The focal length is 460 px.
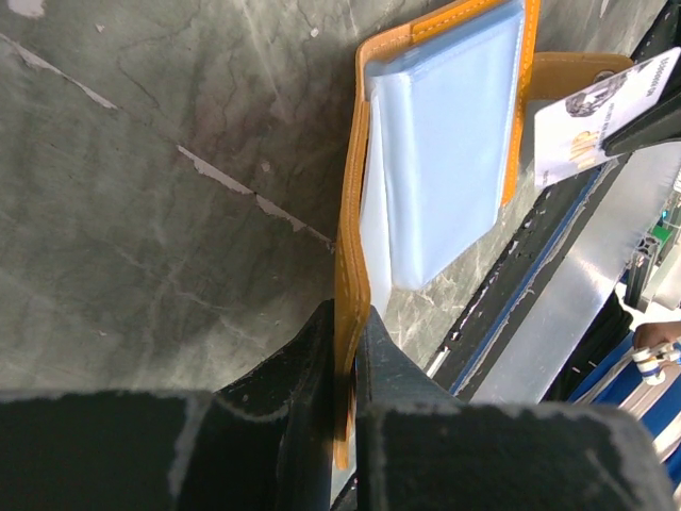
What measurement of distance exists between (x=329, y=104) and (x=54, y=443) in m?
0.114

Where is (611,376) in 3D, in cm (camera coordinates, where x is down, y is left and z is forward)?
(27.2, -60.9, 98.8)

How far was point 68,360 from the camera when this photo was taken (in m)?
0.114

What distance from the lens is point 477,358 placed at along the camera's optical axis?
1.117ft

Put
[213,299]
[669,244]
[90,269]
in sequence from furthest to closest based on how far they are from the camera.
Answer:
[669,244] > [213,299] > [90,269]

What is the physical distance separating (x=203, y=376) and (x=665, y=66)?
0.200 metres

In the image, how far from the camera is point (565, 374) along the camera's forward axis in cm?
99.1

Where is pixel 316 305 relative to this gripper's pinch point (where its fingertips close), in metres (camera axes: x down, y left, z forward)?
(0.000, 0.012, 0.024)

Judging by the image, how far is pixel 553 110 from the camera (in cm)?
17.4

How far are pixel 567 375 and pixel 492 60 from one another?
1021 millimetres

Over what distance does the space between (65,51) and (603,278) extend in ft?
2.164

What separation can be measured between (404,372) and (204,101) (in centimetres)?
7.4

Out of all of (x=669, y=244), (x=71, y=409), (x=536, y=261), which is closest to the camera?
(x=71, y=409)

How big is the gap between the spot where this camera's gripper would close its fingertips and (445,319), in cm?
13.7

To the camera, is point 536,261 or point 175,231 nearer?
point 175,231

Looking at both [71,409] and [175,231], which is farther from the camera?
[175,231]

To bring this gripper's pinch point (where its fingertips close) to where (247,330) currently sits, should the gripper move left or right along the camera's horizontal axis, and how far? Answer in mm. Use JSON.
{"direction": "left", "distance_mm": 34}

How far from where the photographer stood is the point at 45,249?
98 mm

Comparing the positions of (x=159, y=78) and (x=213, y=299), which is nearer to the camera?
(x=159, y=78)

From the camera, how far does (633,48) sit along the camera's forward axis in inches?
10.80

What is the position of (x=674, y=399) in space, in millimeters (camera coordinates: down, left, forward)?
(314, -727, 946)

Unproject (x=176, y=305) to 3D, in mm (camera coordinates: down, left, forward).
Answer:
(14, 45, 128)

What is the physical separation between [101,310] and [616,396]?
112.0 cm

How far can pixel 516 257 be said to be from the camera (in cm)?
30.4

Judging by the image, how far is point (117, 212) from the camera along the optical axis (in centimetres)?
10.4

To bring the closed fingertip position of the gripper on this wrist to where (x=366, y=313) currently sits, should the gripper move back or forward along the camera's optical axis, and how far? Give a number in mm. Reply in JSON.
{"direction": "back", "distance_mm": 38}

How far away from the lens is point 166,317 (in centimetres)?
12.8
